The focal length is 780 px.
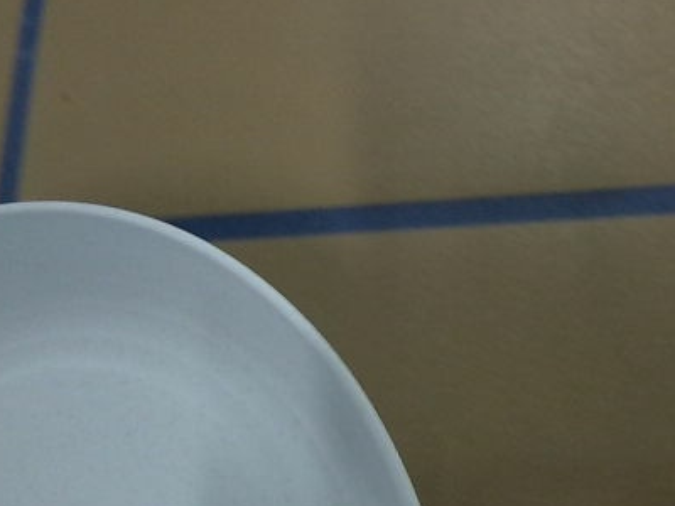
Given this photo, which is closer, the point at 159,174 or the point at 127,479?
the point at 127,479

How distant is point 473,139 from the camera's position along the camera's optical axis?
26.9 centimetres

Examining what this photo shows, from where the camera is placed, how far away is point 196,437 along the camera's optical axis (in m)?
0.200

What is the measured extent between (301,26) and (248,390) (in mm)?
156

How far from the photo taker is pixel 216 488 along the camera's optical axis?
0.197 metres

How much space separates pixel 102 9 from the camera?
12.64 inches

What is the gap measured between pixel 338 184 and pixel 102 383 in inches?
4.26

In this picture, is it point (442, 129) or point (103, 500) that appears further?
point (442, 129)

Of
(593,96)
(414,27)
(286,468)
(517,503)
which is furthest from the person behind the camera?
(414,27)

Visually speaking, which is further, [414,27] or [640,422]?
[414,27]

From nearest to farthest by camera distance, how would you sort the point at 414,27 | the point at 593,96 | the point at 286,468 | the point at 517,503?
the point at 286,468 < the point at 517,503 < the point at 593,96 < the point at 414,27

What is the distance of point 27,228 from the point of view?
0.198 meters

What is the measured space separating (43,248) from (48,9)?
16.6 cm

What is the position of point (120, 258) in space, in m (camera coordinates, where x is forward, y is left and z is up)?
(0.197, 0.054, -0.002)

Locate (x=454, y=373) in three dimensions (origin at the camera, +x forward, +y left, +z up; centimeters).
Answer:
(24.6, -3.7, -3.9)

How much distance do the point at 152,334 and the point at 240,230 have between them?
0.080 m

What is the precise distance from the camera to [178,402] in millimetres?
203

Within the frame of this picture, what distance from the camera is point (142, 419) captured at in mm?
205

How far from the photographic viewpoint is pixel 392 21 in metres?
0.290

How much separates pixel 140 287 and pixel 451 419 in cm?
10.4

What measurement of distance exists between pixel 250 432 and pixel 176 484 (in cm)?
2.4

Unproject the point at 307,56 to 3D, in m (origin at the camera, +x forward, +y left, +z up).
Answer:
(0.293, 0.011, 0.073)

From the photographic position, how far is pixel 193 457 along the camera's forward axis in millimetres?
200
